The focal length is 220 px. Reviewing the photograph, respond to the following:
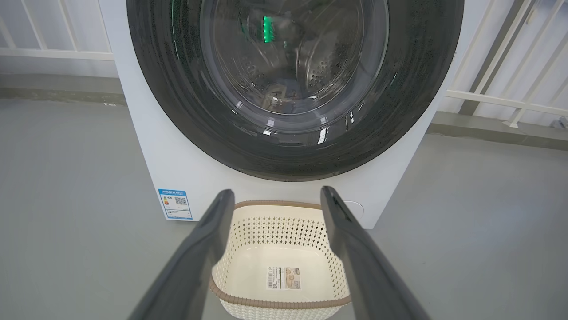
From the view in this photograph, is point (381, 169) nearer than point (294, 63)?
No

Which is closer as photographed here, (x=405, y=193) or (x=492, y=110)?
(x=405, y=193)

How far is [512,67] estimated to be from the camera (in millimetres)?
1129

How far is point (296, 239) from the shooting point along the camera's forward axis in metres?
0.544

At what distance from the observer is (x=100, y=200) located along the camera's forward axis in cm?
60.0

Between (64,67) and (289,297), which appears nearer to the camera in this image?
(289,297)

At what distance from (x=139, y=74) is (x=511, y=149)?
1.756 meters

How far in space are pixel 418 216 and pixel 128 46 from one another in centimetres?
83.4

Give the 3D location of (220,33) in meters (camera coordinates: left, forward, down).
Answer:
(0.097, 0.337, -0.193)

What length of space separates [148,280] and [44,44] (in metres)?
1.223

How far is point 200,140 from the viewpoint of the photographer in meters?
0.385

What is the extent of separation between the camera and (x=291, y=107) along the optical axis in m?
0.415

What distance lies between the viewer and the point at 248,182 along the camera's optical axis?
486 millimetres

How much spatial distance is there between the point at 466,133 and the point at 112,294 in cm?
166.1

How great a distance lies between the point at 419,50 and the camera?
1.001ft

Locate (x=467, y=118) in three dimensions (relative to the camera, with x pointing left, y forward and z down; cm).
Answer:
(-113.8, 129.7, -23.6)

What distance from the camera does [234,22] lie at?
1.087 ft
